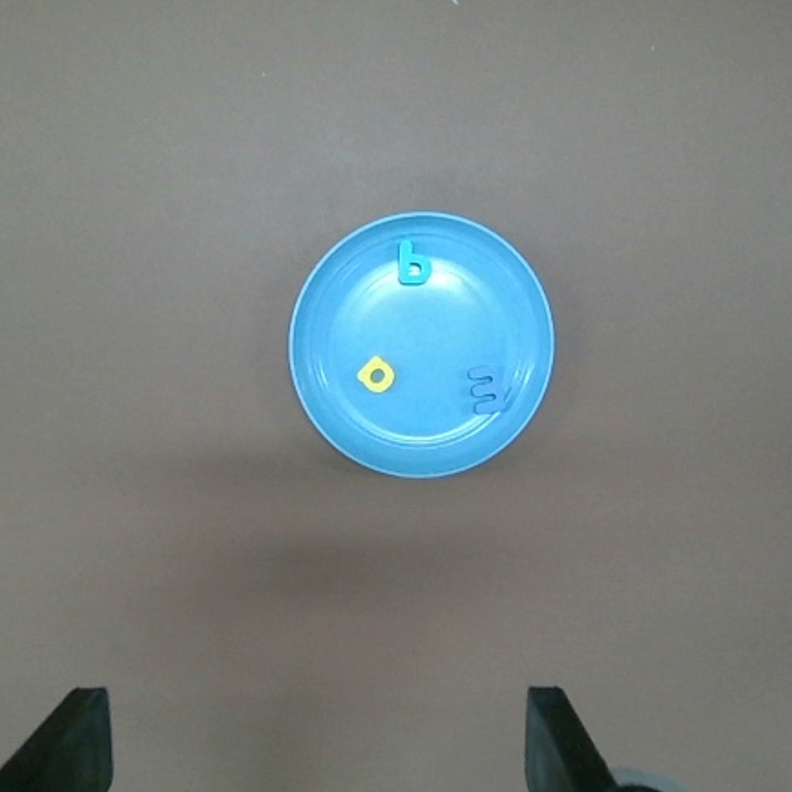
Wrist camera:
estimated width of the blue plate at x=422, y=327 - 7.7 inches
